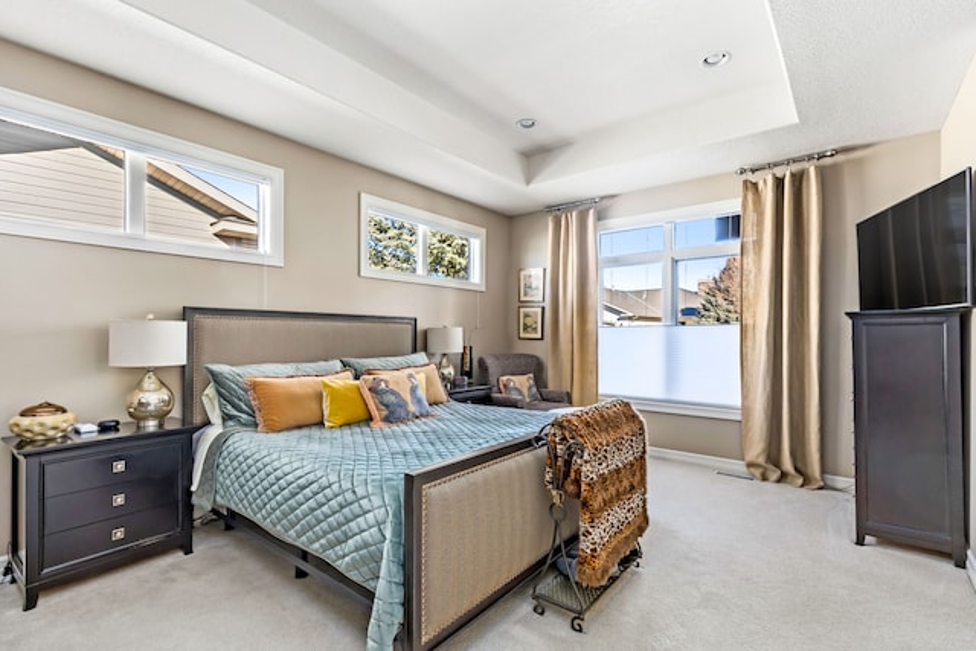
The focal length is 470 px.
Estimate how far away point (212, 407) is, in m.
2.988
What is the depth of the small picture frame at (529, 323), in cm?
560.2
